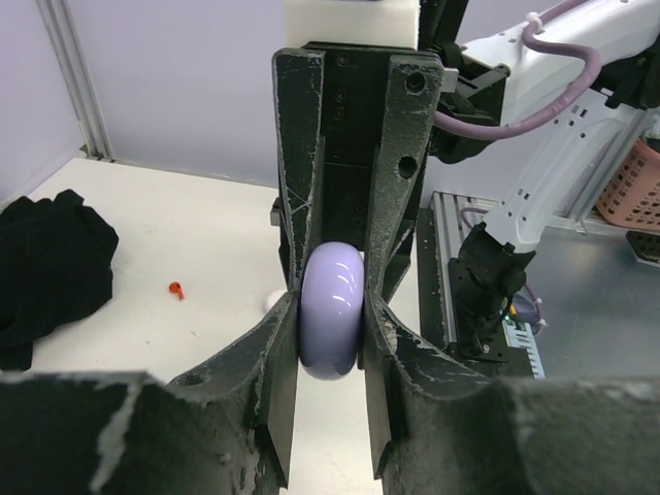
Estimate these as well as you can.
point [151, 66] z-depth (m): 0.751
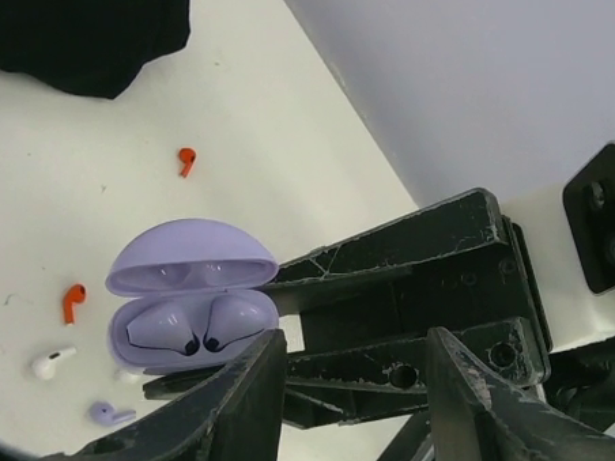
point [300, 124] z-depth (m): 0.675
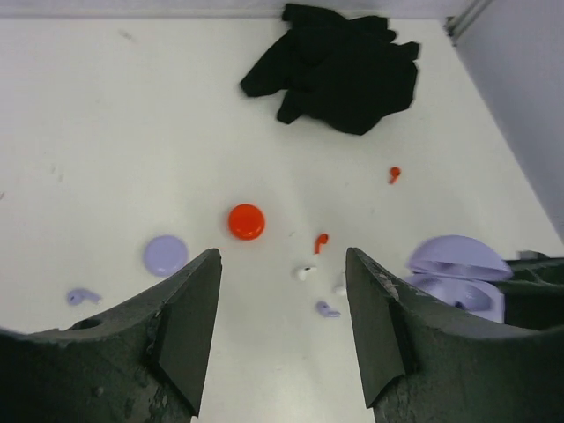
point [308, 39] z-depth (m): 0.512
